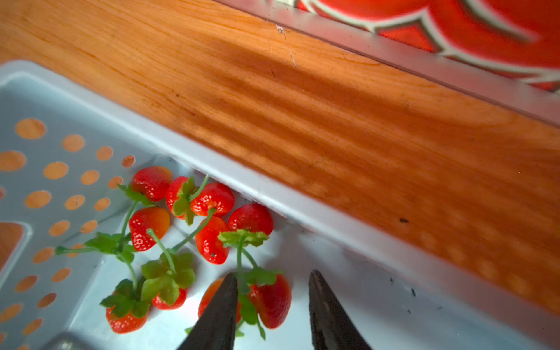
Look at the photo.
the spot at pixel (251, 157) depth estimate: 0.145 meters.
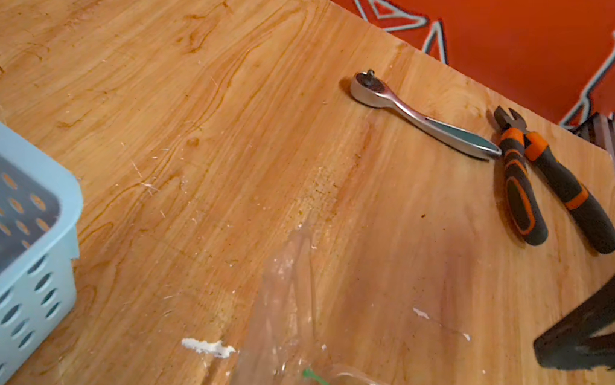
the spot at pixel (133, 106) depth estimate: 0.284 meters.
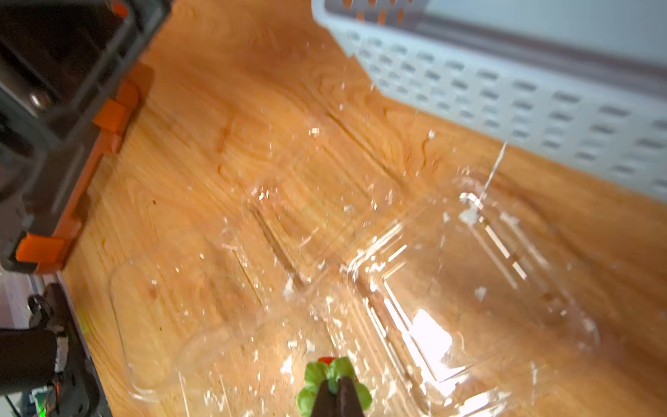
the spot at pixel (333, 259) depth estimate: 0.223 meters.
